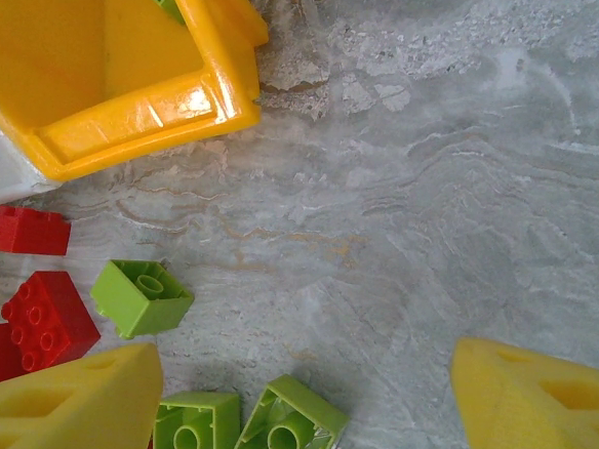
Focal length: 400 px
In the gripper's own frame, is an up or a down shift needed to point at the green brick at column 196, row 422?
You'd move down.
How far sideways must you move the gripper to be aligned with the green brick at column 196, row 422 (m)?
Looks like 0.044m left.
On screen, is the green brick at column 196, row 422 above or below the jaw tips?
The green brick at column 196, row 422 appears below the jaw tips in the picture.
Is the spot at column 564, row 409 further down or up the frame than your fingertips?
The spot at column 564, row 409 is further down in the frame.
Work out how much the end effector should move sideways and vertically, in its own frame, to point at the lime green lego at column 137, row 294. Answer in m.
Go 0.071m left and 0.035m down.
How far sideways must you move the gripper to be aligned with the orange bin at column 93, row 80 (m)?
Looks like 0.122m left.
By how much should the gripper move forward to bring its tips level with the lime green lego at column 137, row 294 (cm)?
Around 7.1cm to go.
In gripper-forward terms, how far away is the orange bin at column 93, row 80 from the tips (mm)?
The orange bin at column 93, row 80 is 172mm ahead.
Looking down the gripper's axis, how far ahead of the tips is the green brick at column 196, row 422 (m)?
0.042m more.
